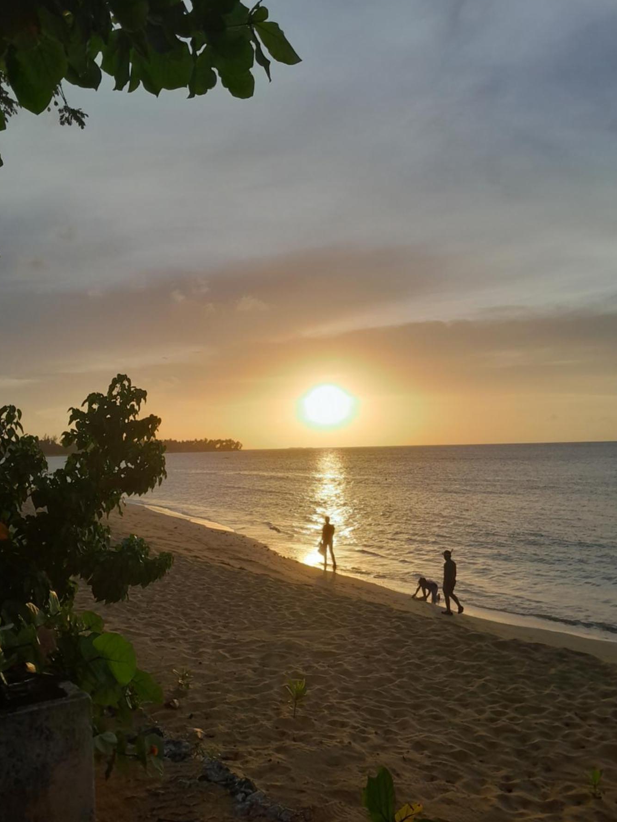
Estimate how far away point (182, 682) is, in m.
6.27
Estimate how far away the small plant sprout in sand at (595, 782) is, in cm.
480.9
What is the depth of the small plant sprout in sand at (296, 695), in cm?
600.8
